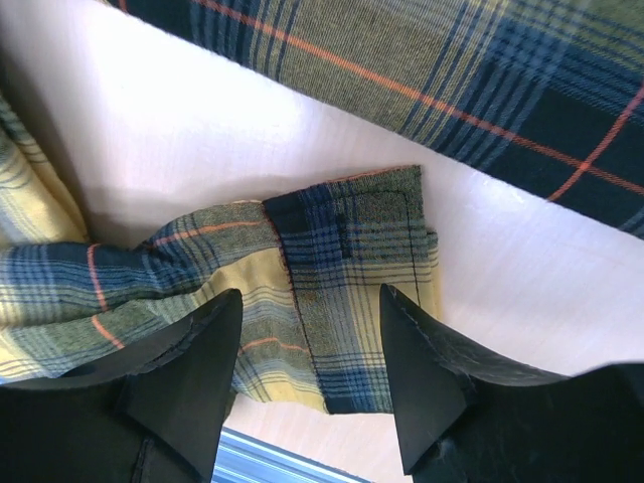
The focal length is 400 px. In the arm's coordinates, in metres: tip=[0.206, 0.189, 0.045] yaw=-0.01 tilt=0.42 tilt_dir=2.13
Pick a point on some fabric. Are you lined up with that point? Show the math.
Fabric: at (38, 210)
Where the gripper would land: (315, 282)
Gap right in the picture: about -0.102 m
Gap up in the picture: about 0.030 m
Picture right, in the arm's axes = (cos(yaw), sin(yaw)) = (cos(-0.01), sin(-0.01)) = (1.000, -0.010)
Picture up, in the arm's axes = (-sin(yaw), cos(yaw)) = (0.010, 1.000)
Move = gap right * picture right + gap up * picture up = -0.102 * (1.000, -0.010) + 0.030 * (0.010, 1.000) = (-0.102, 0.031) m
Goal = tip + move = (0.206, 0.189) + (-0.102, 0.031) = (0.104, 0.220) m
Length of the move = sqrt((-0.102)^2 + 0.031^2) = 0.107 m
Lined up (within 0.02 m)? 0.107 >= 0.02, so no
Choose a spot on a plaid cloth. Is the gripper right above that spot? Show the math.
Plaid cloth: at (524, 90)
Where the gripper would land: (315, 282)
Gap right in the picture: about 0.061 m
Gap up in the picture: about 0.073 m
Picture right, in the arm's axes = (cos(yaw), sin(yaw)) = (cos(-0.01), sin(-0.01)) = (1.000, -0.010)
Picture up, in the arm's axes = (-sin(yaw), cos(yaw)) = (0.010, 1.000)
Move = gap right * picture right + gap up * picture up = 0.061 * (1.000, -0.010) + 0.073 * (0.010, 1.000) = (0.062, 0.072) m
Goal = tip + move = (0.206, 0.189) + (0.062, 0.072) = (0.268, 0.261) m
Length of the move = sqrt(0.062^2 + 0.072^2) = 0.095 m
Lined up (within 0.02 m)? 0.095 >= 0.02, so no
